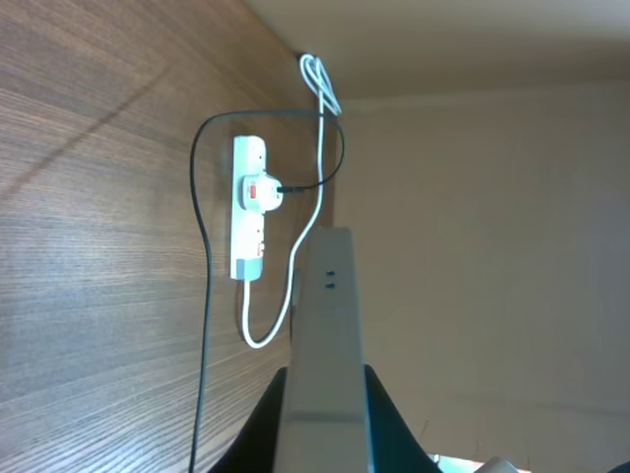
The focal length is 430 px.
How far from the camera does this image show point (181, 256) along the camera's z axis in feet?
1.646

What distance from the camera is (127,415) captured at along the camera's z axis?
43.4cm

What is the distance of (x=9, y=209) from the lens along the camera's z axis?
1.053 ft

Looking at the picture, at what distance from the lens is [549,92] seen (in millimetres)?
828

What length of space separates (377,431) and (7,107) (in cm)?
36.8

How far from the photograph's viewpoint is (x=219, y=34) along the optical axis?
0.554 meters

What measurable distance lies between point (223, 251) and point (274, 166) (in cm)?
19.5

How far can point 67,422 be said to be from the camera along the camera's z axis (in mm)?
372

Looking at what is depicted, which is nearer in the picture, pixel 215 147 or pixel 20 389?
pixel 20 389

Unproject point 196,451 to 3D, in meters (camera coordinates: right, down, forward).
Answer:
(-0.147, 0.265, 0.526)

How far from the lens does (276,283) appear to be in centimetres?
73.0

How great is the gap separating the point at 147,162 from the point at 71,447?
0.904 feet

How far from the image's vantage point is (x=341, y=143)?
0.969 meters

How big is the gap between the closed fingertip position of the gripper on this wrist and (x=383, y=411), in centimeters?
2.7

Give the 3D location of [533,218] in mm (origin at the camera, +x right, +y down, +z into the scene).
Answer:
(434, -35, 830)

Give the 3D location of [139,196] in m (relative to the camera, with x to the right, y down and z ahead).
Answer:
(-0.179, -0.041, 0.440)

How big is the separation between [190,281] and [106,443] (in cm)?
18.8

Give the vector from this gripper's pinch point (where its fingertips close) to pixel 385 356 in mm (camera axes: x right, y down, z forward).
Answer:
(152, 229, 831)

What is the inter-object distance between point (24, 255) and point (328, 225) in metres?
0.671

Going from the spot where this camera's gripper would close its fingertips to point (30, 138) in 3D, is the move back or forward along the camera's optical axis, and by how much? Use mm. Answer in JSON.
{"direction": "forward", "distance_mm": 238}

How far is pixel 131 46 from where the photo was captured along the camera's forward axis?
0.423m

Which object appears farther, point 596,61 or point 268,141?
point 596,61

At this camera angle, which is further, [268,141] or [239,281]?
[268,141]

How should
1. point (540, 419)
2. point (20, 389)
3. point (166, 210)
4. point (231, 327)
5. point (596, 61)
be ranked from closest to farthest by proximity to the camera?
point (20, 389), point (166, 210), point (231, 327), point (596, 61), point (540, 419)

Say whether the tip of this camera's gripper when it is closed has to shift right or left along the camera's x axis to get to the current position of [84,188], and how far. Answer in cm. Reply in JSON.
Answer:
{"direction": "left", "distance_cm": 20.5}

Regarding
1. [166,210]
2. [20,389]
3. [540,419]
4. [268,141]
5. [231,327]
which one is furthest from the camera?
[540,419]

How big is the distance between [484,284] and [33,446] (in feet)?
2.540
